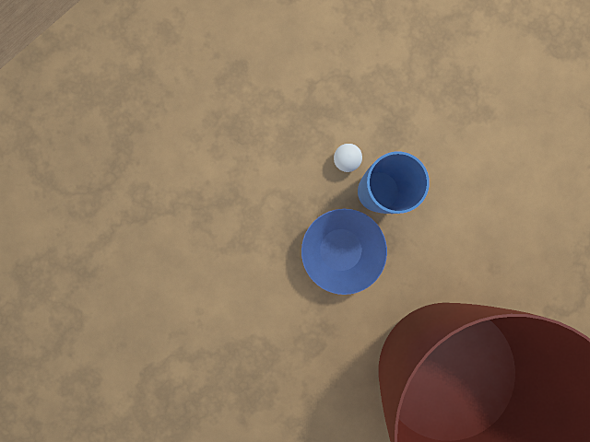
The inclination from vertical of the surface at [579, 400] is 8 degrees.
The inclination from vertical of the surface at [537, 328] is 8 degrees.
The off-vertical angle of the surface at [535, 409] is 11 degrees.
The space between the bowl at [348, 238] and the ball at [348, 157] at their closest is 0.055 m.
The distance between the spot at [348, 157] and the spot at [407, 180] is 0.086 m.
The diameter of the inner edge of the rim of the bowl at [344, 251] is 0.114 m.
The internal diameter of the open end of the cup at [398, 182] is 0.068 m.
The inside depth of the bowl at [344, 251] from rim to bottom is 0.033 m.
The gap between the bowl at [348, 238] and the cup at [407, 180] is 0.010 m.
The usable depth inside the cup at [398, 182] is 0.090 m.
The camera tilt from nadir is 1 degree.
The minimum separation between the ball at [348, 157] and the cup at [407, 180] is 0.013 m.
